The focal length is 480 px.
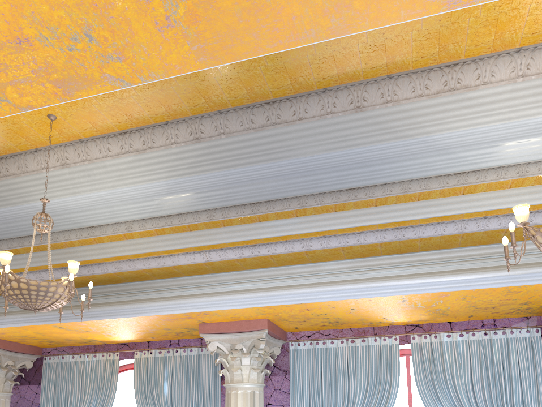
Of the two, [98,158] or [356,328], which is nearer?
[98,158]

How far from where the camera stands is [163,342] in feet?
26.6

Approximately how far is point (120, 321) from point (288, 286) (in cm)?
254

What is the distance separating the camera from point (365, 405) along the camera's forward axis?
660cm

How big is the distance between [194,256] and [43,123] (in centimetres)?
214

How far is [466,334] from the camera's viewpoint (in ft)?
21.9

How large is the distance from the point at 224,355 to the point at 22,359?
421 cm

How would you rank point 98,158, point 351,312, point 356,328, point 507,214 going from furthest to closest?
point 356,328 → point 351,312 → point 98,158 → point 507,214

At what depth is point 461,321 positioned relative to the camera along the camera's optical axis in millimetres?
6876

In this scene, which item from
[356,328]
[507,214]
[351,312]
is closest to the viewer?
[507,214]

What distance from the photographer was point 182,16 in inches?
79.5

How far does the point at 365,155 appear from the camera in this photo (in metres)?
5.21

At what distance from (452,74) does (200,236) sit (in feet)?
10.2

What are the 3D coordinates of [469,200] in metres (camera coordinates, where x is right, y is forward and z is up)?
(2.04, 5.16, 0.02)

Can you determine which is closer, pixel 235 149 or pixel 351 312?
pixel 235 149

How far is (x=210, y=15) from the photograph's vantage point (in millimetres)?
2015

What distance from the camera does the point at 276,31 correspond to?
6.85ft

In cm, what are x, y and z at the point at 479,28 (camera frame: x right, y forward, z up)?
(170, 448, 137)

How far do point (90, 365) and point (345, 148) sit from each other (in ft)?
19.7

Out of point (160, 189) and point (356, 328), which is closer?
point (160, 189)

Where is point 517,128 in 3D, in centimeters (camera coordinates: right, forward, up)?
(228, 483, 66)

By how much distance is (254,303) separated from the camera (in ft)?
19.7

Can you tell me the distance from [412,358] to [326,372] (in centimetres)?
128
